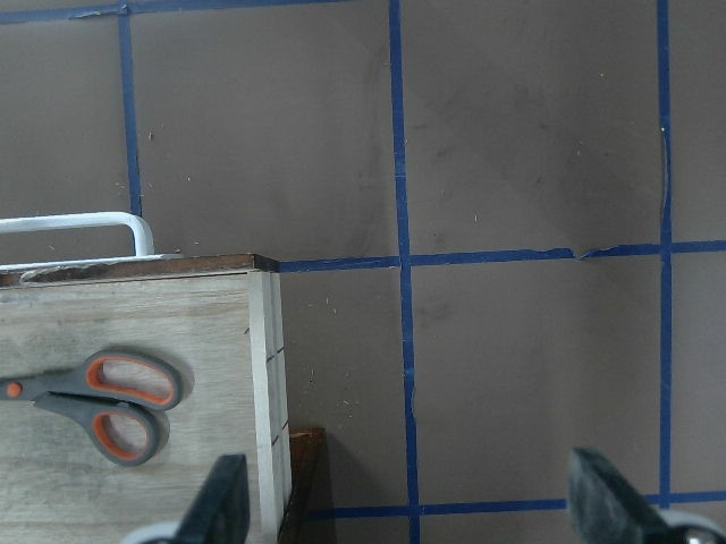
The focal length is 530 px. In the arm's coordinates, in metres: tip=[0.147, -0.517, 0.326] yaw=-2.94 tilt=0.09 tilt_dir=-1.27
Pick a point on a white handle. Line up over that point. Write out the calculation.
White handle: at (140, 227)
Going straight down, the gripper lands at: (385, 331)
Offset right in the image ~ -0.158 m
Offset up in the image ~ 0.088 m
Image right, in the arm's axes = (cos(yaw), sin(yaw)) = (cos(-2.94), sin(-2.94)) = (-0.980, -0.200)
Image up, in the arm's axes = (-sin(yaw), cos(yaw)) = (0.200, -0.980)
Move = offset right * image right + offset up * image up = -0.158 * (-0.980, -0.200) + 0.088 * (0.200, -0.980) = (0.172, -0.055) m
Goal = tip + move = (0.147, -0.517) + (0.172, -0.055) = (0.319, -0.572) m
Distance to move = sqrt(0.172**2 + (-0.055)**2) = 0.181 m
Already lined up (within 0.02 m)? 0.181 >= 0.02, so no
